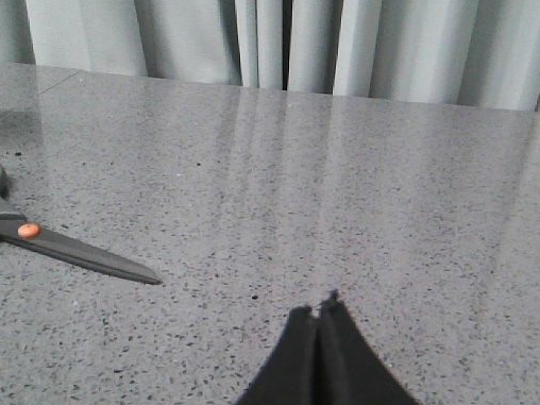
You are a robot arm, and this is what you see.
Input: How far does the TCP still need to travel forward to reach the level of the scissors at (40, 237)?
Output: 6.2 inches
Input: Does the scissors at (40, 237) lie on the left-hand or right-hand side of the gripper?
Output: Left
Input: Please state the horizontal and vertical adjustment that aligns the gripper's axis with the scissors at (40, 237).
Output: 5.7 inches left / 1.7 inches down
